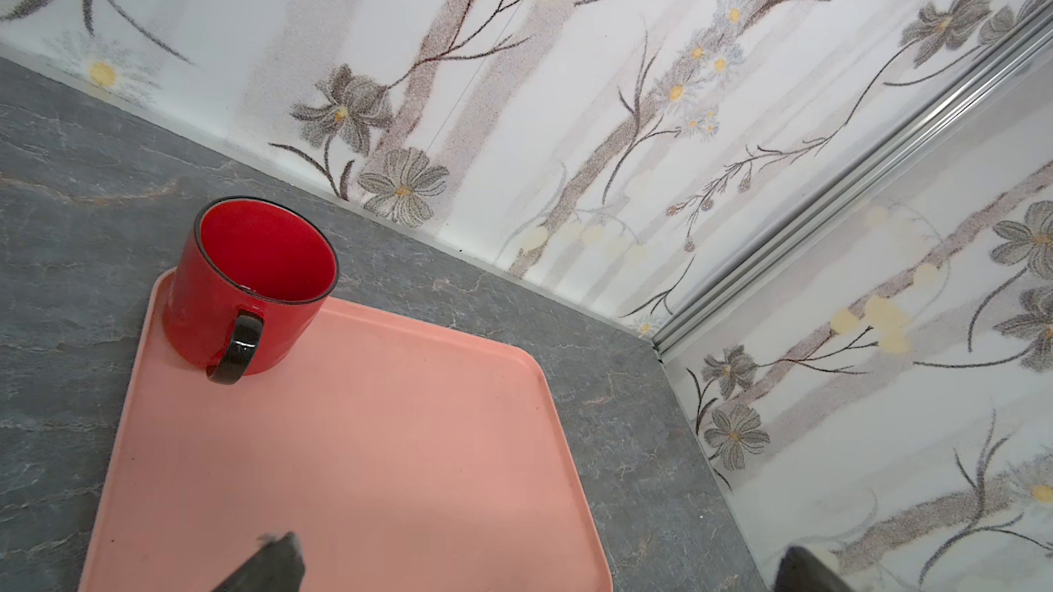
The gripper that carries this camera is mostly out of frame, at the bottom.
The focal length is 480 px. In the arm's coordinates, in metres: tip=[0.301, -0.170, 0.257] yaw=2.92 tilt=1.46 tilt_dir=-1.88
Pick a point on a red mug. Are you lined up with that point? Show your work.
Red mug: pixel (246, 317)
Where the gripper would land, going straight down: below the image
Error right in the image ≈ -0.077 m
Error up in the image ≈ 0.174 m
Image right, in the arm's axes = (cos(yaw), sin(yaw)) = (cos(2.92), sin(2.92)) = (-0.976, 0.220)
Image up, in the arm's axes = (-sin(yaw), cos(yaw)) = (-0.220, -0.976)
Move = error right · image right + error up · image up = -0.077 · (-0.976, 0.220) + 0.174 · (-0.220, -0.976) = (0.037, -0.187) m
New position = tip + move = (0.301, -0.170) + (0.037, -0.187) = (0.338, -0.357) m
Length of the move = √(0.037² + (-0.187)²) = 0.191 m
Lined up (within 0.02 m)? 0.191 ≥ 0.02, so no
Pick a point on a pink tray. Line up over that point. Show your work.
Pink tray: pixel (394, 447)
Where the gripper would land, going straight down: below the image
Error right in the image ≈ 0.060 m
Error up in the image ≈ 0.203 m
Image right, in the arm's axes = (cos(yaw), sin(yaw)) = (cos(2.92), sin(2.92)) = (-0.976, 0.220)
Image up, in the arm's axes = (-sin(yaw), cos(yaw)) = (-0.220, -0.976)
Move = error right · image right + error up · image up = 0.060 · (-0.976, 0.220) + 0.203 · (-0.220, -0.976) = (-0.103, -0.185) m
New position = tip + move = (0.301, -0.170) + (-0.103, -0.185) = (0.198, -0.355) m
Length of the move = √((-0.103)² + (-0.185)²) = 0.212 m
Lined up already (within 0.02 m)? 0.212 ≥ 0.02, so no
